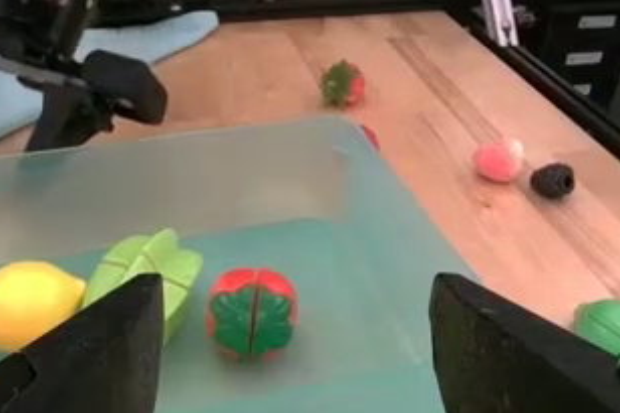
<question>If you faced the camera, which of your ears, left or right, would be farther from the pea pod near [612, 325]?</question>
<answer>right</answer>
<question>Numbering them 1 and 2 from the left in this photo, which gets number 1, the red toy strawberry near [250, 317] or the pea pod?</question>
<answer>the red toy strawberry</answer>
<question>Suppose the yellow toy lemon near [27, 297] and the red toy strawberry near [250, 317] swapped positions. From the camera's view, which side of the yellow toy lemon would the red toy strawberry near [250, 317] sit on, left or right?</question>
<answer>left</answer>
<question>With columns numbered from the right edge, is the column shift that would bring the yellow toy lemon to the centre positive or negative?</question>
<answer>negative</answer>
